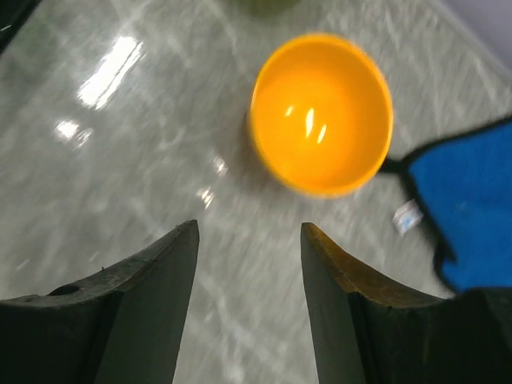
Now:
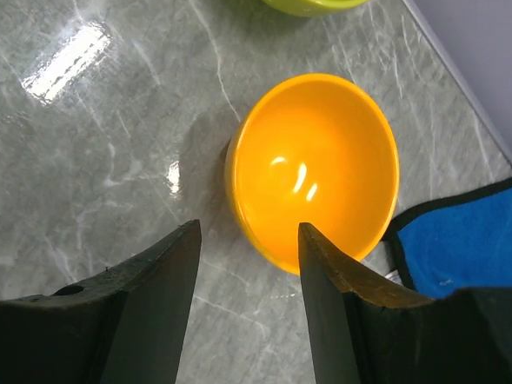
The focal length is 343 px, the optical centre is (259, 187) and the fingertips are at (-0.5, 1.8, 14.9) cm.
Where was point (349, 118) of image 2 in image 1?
[343, 69]
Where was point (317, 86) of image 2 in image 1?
[309, 47]
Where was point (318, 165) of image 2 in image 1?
[324, 113]
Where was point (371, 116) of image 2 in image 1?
[361, 65]
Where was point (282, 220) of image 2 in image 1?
[300, 160]
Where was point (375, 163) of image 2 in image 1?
[371, 103]
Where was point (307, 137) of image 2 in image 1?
[311, 91]
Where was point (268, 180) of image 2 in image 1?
[284, 131]
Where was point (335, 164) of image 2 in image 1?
[337, 110]
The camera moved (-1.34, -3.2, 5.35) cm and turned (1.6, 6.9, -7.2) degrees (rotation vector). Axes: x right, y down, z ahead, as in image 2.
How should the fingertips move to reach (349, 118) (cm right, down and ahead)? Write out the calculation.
In image 1: (343, 69)
Lens distortion: small
With the camera's turn undone = (343, 69) rotated by (-1.6, -6.9, 7.2) degrees = (313, 91)
Parallax in x = 313 - 349 = -36 px
Pixels from centre = 313 - 259 = 54 px
Depth = (focal length * move right - pixels from centre * move ahead) / parallax = (343 * (-1.34) - 54 * 5.35) / (-36) = (-459.62 - 288.9) / (-36) = -748.52 / (-36) = 20.8 cm
Right of the camera = (x - centre x) * depth / focal length = (349 - 259) * 20.8 / 343 = 5.5 cm
Down from the camera = (y - centre y) * depth / focal length = (118 - 187) * 20.8 / 343 = -4.2 cm
Offset = (right, down, depth) - fingertips = (5.5, -4.2, 20.8) - (-0.5, 1.8, 14.9) = (6.0, -6.0, 5.9) cm
Between the fingers? no
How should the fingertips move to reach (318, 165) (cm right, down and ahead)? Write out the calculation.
In image 1: (324, 113)
Lens distortion: small
With the camera's turn undone = (324, 113) rotated by (-1.6, -6.9, 7.2) degrees = (290, 130)
Parallax in y = 130 - 165 = -35 px
Pixels from centre = 130 - 187 = -57 px
Depth = (focal length * move down - pixels from centre * move ahead) / parallax = (343 * (-3.2) - (-57) * 5.35) / (-35) = (-1097.6 - (-304.95)) / (-35) = -792.65 / (-35) = 22.6 cm
Right of the camera = (x - centre x) * depth / focal length = (318 - 259) * 22.6 / 343 = 3.9 cm
Down from the camera = (y - centre y) * depth / focal length = (165 - 187) * 22.6 / 343 = -1.4 cm
Offset = (right, down, depth) - fingertips = (3.9, -1.4, 22.6) - (-0.5, 1.8, 14.9) = (4.4, -3.2, 7.7) cm
Between the fingers? no
